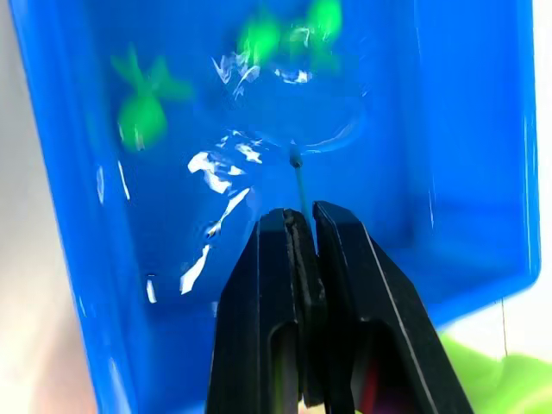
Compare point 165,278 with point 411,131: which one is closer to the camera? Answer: point 165,278
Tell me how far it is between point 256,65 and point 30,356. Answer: roughly 166 millimeters
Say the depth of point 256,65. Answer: roughly 162 millimeters
